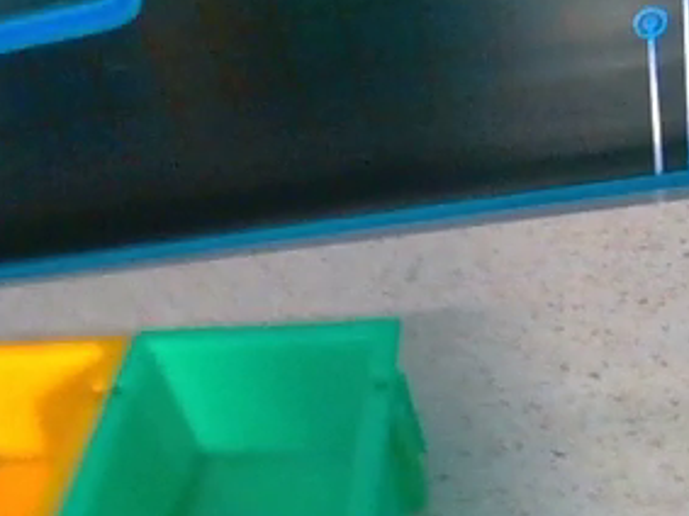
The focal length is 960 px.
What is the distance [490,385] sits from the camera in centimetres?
45.0

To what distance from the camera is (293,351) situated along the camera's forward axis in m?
0.396

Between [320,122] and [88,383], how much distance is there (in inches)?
8.10

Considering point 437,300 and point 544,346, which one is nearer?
point 544,346

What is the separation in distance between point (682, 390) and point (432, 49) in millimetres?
218

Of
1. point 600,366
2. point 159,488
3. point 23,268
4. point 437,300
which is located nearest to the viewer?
point 159,488

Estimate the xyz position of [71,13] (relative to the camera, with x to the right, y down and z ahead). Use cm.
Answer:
(-15.1, -13.6, 52.1)

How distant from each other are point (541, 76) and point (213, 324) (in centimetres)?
22.6

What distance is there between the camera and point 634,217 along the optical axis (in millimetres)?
510

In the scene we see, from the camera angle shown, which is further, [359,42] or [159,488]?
[359,42]

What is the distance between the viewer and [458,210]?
0.564 meters

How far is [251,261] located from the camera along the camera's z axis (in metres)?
0.564

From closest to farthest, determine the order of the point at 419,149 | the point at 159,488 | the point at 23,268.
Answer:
the point at 159,488 → the point at 419,149 → the point at 23,268

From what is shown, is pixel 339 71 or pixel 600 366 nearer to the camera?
pixel 600 366

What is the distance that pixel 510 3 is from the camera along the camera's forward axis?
493mm

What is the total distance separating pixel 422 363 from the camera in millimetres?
471

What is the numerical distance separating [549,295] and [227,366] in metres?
0.172

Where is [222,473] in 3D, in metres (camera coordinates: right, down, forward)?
(-0.056, 0.099, 0.443)

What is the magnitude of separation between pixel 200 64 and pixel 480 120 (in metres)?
0.161

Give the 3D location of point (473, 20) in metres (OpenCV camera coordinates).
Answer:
(0.068, -0.125, 0.501)

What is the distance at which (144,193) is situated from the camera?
0.596m

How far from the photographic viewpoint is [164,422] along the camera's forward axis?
416mm

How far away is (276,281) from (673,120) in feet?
0.781
